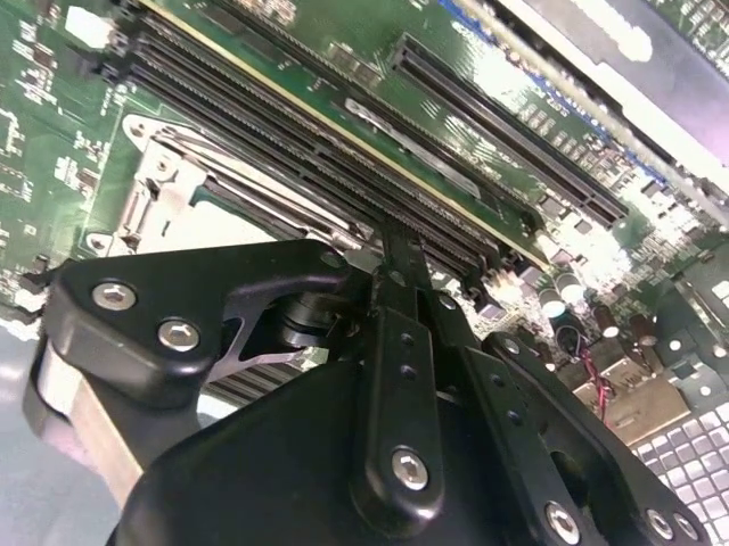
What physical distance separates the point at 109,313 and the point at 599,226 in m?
0.16

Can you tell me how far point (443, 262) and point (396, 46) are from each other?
0.08m

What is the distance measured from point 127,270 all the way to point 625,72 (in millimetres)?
86

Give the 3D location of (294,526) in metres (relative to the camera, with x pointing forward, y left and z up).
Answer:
(0.055, 0.008, -0.032)

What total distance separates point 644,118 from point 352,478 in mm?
70

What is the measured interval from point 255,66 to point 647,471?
0.453 feet

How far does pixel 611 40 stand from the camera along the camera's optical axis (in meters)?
0.06

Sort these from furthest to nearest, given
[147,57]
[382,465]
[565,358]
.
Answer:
[565,358]
[147,57]
[382,465]

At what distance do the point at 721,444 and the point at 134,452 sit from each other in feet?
0.58

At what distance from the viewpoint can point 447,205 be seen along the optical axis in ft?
0.52

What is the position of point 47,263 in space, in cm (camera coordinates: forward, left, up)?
(19.1, 13.5, 0.3)

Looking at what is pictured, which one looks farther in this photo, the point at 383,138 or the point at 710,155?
the point at 383,138

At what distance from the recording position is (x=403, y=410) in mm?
73

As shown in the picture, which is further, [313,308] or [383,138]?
[383,138]

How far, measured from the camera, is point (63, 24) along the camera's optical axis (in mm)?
135

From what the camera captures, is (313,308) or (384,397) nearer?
(384,397)

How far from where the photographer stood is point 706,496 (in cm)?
14.4

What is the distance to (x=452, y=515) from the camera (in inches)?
2.58

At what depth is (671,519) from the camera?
79 mm

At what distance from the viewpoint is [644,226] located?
0.524 feet

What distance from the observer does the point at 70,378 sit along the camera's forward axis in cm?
6.9

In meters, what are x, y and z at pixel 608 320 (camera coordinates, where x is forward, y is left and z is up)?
(0.176, -0.097, -0.020)

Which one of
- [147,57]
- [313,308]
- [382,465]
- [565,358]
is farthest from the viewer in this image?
[565,358]
